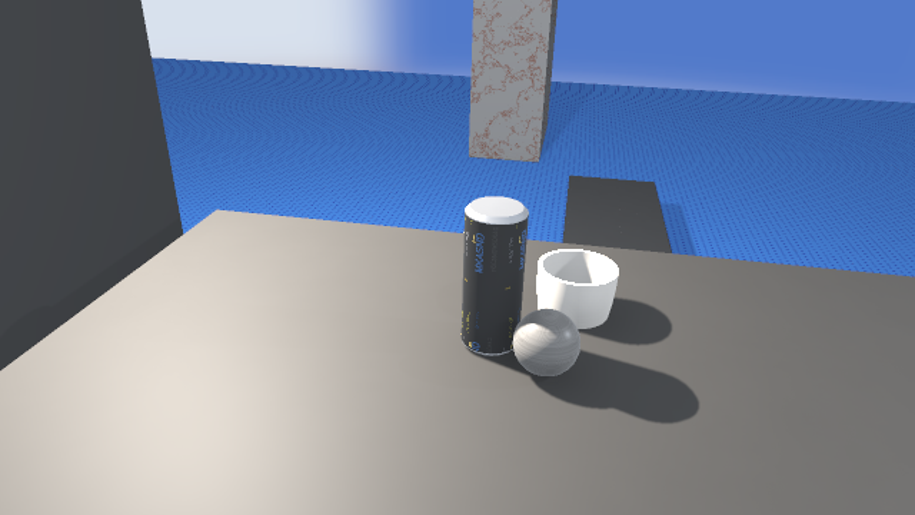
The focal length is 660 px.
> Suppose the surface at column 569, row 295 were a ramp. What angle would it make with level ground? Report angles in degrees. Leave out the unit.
88
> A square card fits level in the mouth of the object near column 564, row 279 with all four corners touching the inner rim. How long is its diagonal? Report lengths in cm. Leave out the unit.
6.9
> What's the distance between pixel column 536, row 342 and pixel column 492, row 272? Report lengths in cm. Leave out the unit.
6.7
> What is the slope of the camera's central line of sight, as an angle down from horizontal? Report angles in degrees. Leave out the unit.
27
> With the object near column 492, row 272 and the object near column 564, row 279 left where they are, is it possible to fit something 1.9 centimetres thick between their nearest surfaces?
Yes.
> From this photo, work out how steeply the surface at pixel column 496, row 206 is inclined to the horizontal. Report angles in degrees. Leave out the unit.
0
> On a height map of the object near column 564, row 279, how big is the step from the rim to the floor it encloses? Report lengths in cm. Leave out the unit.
4.4
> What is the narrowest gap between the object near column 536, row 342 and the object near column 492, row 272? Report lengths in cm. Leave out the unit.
0.7
